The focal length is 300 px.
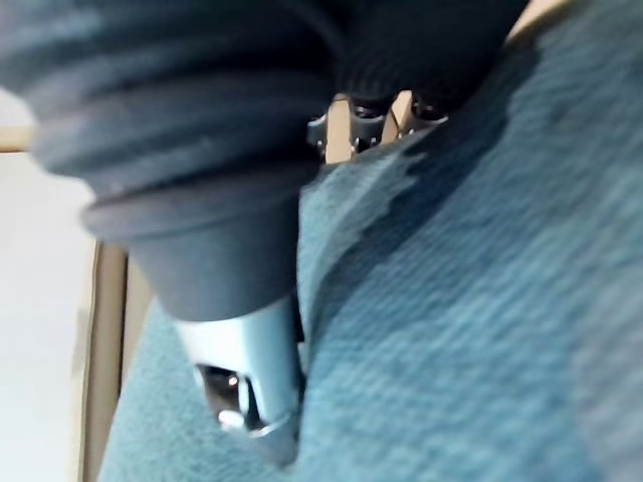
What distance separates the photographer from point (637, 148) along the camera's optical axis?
4.6 centimetres

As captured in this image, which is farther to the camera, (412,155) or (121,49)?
(412,155)

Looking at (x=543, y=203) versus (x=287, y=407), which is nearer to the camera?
(x=543, y=203)

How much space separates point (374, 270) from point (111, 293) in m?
0.443

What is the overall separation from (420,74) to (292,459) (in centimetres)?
10.0

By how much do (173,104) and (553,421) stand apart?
0.230 feet

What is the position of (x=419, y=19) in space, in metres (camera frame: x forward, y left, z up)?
(0.060, -0.021, 0.046)

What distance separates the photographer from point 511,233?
5.5 centimetres

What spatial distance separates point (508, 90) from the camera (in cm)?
6.5

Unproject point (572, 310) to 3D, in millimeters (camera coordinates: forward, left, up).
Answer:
(45, -38, -9)

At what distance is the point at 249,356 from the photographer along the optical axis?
0.067 m

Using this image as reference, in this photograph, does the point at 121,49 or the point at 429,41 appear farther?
the point at 429,41

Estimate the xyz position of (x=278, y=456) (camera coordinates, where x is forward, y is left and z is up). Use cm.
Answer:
(7.5, 0.8, -5.0)

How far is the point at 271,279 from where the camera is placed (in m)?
0.063

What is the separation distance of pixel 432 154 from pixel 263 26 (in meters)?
0.047

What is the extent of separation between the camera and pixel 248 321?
0.210 feet

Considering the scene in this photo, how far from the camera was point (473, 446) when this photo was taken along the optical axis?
4.6cm

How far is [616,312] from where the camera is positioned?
4.1 centimetres

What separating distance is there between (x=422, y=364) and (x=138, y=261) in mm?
58

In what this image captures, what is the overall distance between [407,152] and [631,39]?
45mm

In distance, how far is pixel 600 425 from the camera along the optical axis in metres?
0.038
